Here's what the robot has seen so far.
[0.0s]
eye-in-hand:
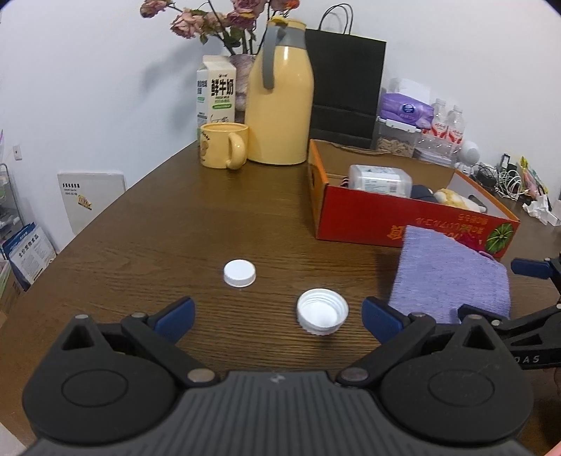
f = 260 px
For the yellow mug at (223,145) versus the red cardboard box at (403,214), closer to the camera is the red cardboard box.
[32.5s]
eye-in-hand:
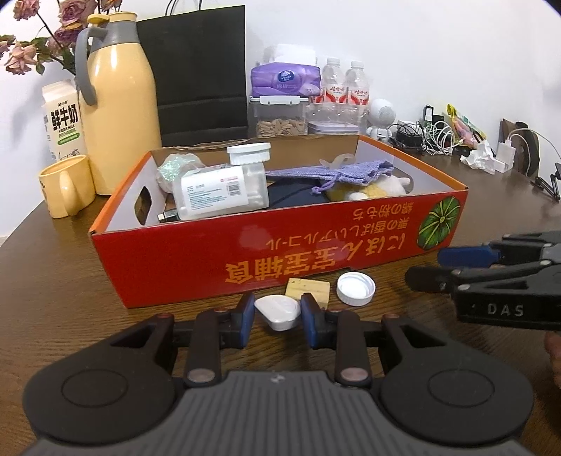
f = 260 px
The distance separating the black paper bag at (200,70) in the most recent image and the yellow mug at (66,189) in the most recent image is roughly 33 centimetres.
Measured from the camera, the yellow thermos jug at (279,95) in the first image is 44 centimetres away.
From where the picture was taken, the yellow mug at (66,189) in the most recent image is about 27 centimetres away.
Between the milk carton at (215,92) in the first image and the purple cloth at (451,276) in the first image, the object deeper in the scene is the milk carton.
